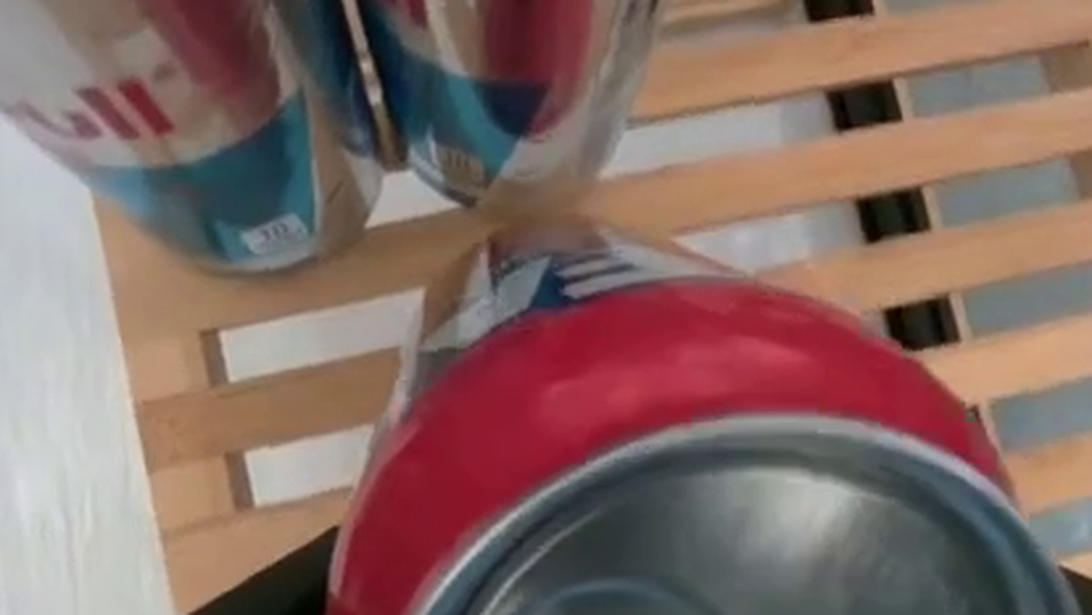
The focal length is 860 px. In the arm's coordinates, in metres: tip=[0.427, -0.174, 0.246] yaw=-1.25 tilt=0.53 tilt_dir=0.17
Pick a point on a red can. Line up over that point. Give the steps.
Red can: pixel (642, 410)
Spot straight below the gripper: (645, 577)
Offset right in the image ≈ -0.009 m
Offset up in the image ≈ 0.012 m
Image right, in the arm's axes = (cos(yaw), sin(yaw)) = (cos(-1.25), sin(-1.25)) = (0.315, -0.949)
Image up, in the arm's axes = (-sin(yaw), cos(yaw)) = (0.949, 0.315)
Move = offset right * image right + offset up * image up = -0.009 * (0.315, -0.949) + 0.012 * (0.949, 0.315) = (0.009, 0.012) m
Target = tip + move = (0.427, -0.174) + (0.009, 0.012) = (0.436, -0.162) m
Length of the move = sqrt(0.009^2 + 0.012^2) = 0.015 m
Already lined up (within 0.02 m)? 0.015 < 0.02, so yes
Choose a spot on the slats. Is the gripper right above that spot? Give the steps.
Slats: pixel (961, 249)
Spot straight below the gripper: (645, 577)
Offset right in the image ≈ 0.089 m
Offset up in the image ≈ 0.076 m
Image right, in the arm's axes = (cos(yaw), sin(yaw)) = (cos(-1.25), sin(-1.25)) = (0.315, -0.949)
Image up, in the arm's axes = (-sin(yaw), cos(yaw)) = (0.949, 0.315)
Move = offset right * image right + offset up * image up = 0.089 * (0.315, -0.949) + 0.076 * (0.949, 0.315) = (0.100, -0.061) m
Target = tip + move = (0.427, -0.174) + (0.100, -0.061) = (0.527, -0.235) m
Length of the move = sqrt(0.100^2 + (-0.061)^2) = 0.117 m
Lined up (within 0.02 m)? 0.117 >= 0.02, so no
